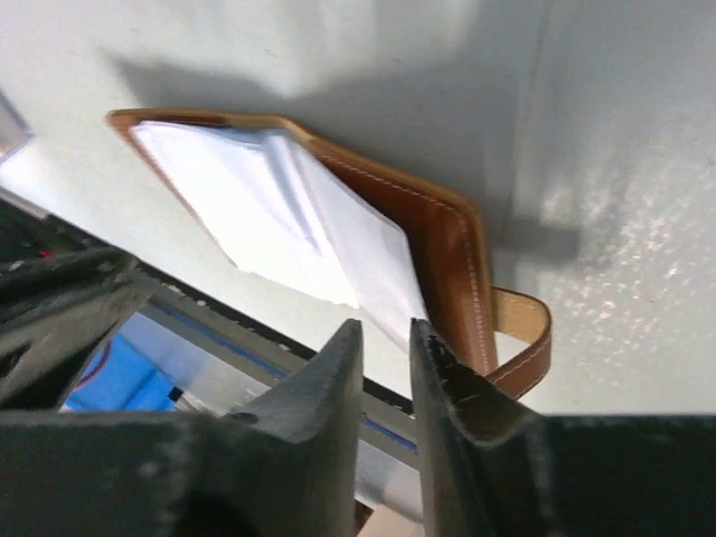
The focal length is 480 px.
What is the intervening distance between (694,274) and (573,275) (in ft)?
0.103

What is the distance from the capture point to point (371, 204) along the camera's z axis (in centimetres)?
14.9

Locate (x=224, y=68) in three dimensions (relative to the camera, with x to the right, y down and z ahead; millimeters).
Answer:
(-42, -63, 154)

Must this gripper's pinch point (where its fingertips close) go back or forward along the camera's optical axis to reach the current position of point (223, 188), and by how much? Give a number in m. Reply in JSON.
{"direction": "forward", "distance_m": 0.038}

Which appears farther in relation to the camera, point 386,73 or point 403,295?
point 403,295

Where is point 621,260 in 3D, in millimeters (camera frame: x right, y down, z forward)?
(71, -2, 125)

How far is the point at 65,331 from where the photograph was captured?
0.150 meters

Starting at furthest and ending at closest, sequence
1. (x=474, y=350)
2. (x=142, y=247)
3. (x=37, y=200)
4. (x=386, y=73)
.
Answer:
1. (x=37, y=200)
2. (x=142, y=247)
3. (x=474, y=350)
4. (x=386, y=73)

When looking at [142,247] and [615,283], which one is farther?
[142,247]

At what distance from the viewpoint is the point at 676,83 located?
0.086 metres

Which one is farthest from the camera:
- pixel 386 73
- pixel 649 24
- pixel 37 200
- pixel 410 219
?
pixel 37 200

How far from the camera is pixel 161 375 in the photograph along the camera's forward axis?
807mm

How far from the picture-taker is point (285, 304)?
0.931 ft

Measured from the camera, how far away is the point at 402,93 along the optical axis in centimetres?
12.3

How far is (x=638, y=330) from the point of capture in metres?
0.142

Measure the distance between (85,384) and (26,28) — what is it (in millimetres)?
626

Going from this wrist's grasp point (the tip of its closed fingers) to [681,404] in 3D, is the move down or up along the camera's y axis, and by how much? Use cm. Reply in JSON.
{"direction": "down", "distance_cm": 2.9}

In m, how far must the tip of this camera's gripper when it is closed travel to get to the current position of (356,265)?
0.036

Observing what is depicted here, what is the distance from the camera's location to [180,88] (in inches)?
6.85

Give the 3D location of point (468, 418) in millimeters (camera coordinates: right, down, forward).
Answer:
(17, 23, 72)

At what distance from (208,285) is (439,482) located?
281mm

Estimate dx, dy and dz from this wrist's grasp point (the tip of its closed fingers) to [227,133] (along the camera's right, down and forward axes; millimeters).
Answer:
(-52, -62, 12)

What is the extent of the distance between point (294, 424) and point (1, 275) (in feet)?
0.393

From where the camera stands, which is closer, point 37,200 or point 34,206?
point 37,200

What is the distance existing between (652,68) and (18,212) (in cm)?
50.4

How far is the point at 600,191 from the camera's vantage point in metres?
0.113

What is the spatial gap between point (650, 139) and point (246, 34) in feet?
0.354
